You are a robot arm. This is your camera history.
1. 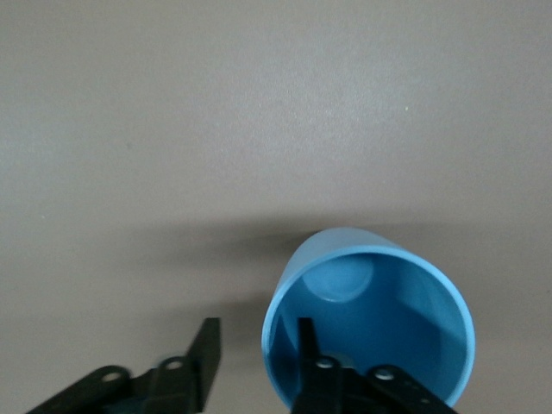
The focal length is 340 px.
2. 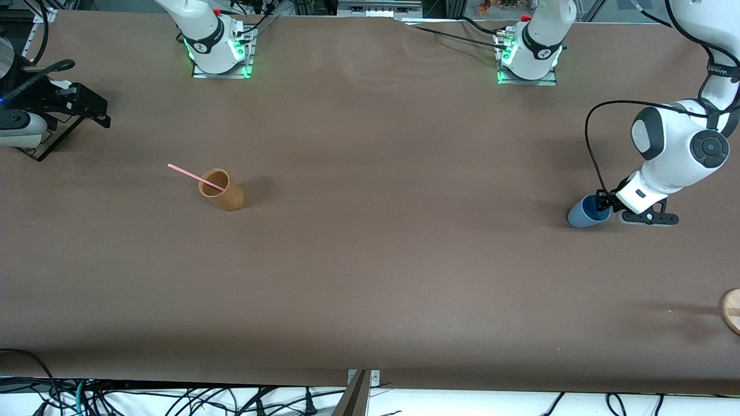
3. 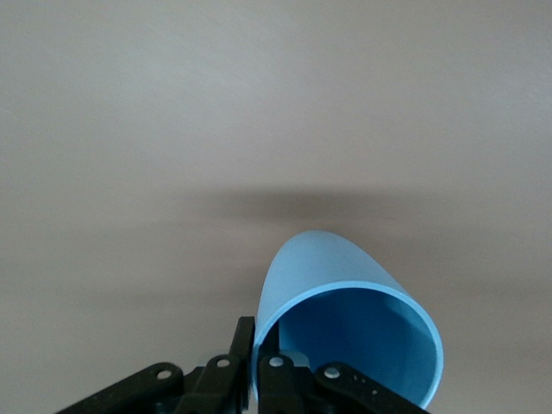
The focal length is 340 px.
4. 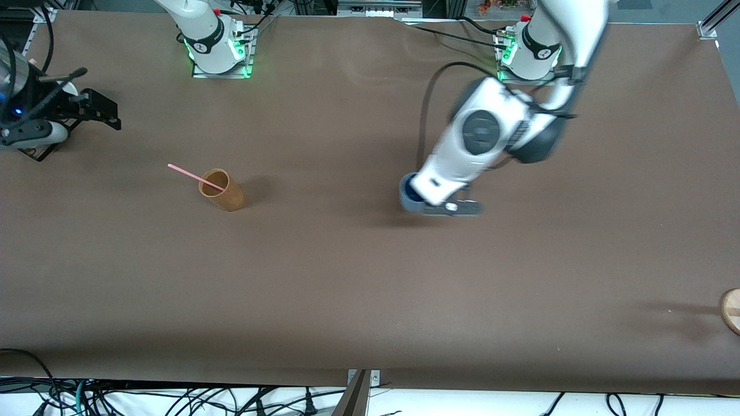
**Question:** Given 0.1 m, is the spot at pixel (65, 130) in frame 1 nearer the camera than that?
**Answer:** no

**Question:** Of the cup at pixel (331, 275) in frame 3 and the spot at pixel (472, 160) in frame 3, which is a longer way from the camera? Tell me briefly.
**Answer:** My answer is the spot at pixel (472, 160) in frame 3.

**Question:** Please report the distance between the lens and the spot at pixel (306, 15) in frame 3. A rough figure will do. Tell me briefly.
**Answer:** About 0.28 m from the camera.

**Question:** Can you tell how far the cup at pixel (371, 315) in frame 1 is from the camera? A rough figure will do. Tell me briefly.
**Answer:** Roughly 0.20 m.

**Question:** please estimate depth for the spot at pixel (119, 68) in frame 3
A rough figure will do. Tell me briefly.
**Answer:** I'd say 0.28 m.

